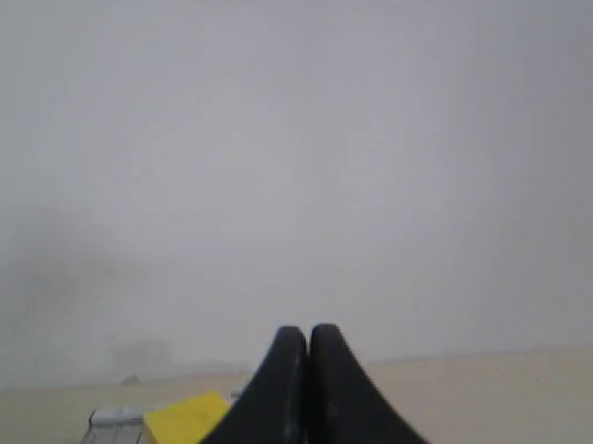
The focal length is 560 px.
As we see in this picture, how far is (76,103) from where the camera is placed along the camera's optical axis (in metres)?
0.62

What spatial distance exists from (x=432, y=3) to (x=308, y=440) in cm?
57.0

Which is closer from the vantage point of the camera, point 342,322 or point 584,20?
point 584,20

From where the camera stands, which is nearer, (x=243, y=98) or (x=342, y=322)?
(x=243, y=98)

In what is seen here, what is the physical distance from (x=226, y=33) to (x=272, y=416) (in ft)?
1.86

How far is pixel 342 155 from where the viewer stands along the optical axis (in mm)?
630

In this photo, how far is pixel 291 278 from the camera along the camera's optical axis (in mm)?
674

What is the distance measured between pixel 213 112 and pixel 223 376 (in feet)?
1.08

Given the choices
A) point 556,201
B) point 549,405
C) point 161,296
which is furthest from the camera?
point 161,296

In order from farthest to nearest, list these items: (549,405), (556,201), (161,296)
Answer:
(161,296) → (556,201) → (549,405)

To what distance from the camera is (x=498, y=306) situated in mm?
677

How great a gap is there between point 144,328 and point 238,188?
0.21 meters

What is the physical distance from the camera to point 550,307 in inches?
26.59

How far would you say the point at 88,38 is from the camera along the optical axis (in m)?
0.60

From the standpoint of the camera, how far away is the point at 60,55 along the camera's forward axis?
606mm

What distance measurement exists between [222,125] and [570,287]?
1.490 feet

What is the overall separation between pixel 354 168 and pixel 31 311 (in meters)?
0.43

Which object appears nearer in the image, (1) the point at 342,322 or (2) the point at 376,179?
(2) the point at 376,179

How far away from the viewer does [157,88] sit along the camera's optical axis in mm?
613

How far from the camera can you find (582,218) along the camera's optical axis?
0.65 meters

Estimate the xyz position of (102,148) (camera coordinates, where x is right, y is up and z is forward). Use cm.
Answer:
(-21.7, 8.3, 63.4)

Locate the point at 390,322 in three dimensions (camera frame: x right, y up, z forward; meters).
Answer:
(0.117, -0.124, 0.686)

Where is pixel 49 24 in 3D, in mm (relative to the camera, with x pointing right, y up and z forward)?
(-260, 208, 597)
